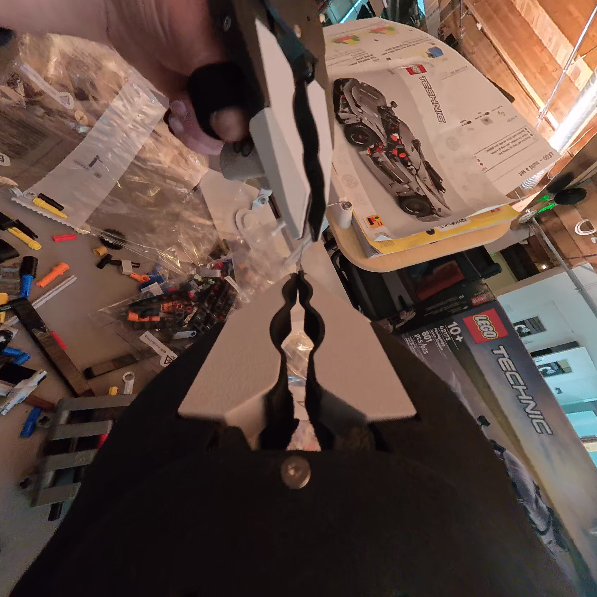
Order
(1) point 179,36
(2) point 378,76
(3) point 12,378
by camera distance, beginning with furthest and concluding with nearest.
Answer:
(2) point 378,76 → (3) point 12,378 → (1) point 179,36

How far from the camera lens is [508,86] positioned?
15.452ft

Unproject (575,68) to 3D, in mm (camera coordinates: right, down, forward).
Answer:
(3563, -2960, 3220)

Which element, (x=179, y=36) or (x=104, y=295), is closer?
(x=179, y=36)

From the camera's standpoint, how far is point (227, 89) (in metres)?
0.132

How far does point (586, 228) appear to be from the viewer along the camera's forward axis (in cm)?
472.6

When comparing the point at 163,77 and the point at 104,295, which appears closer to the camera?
the point at 163,77

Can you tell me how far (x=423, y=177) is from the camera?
1.003 ft

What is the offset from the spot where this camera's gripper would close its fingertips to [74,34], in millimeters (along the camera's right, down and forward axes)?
(-141, -151, 5)

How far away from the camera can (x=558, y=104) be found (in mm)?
3743

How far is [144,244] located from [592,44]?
537.0 centimetres

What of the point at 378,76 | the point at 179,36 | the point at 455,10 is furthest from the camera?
the point at 455,10

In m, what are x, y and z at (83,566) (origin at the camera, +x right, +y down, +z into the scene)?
(-0.033, 0.041, 0.038)

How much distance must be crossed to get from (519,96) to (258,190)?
6.775 metres

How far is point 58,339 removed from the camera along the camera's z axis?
0.179 m

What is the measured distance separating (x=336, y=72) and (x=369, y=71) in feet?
0.152

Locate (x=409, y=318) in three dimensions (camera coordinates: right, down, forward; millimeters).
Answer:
(191, 34, 430)

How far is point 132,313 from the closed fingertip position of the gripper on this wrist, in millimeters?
158

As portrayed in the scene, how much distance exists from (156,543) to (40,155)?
1.068 ft

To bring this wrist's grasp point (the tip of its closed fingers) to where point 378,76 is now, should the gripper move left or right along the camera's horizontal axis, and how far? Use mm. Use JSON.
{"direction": "right", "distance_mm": 107}

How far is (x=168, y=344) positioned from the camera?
224 millimetres

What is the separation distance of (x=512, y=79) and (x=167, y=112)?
23.470 ft

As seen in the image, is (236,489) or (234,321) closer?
(236,489)

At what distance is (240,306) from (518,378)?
373 mm

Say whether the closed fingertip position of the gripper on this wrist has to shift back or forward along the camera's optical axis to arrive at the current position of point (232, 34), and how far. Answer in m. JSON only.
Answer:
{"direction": "back", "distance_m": 0.040}

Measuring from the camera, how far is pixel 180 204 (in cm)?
32.7

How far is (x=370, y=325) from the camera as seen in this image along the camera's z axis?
0.093 meters
